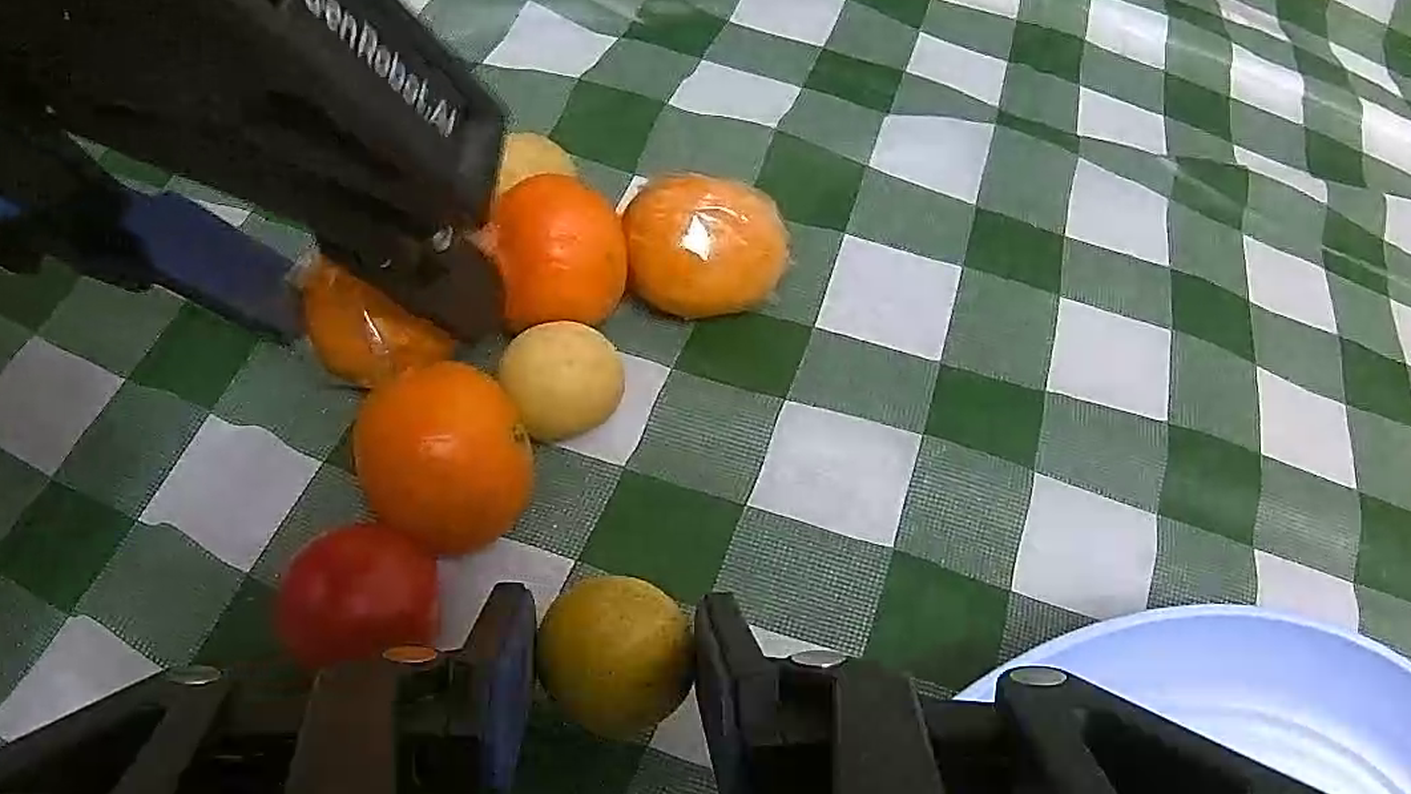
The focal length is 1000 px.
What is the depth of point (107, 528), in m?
0.196
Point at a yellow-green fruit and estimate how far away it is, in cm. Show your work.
Location: (611, 653)
Endpoints: (603, 738), (624, 576)
Size in the image = sqrt((624 - 603)^2 + (738 - 576)^2) = 163 px
Real size: about 2.3 cm
Depth = focal length * real size / size in the image = 1000 * 2.3 / 163 = 14.1 cm
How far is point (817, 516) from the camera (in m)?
0.210
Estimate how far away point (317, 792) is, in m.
0.070
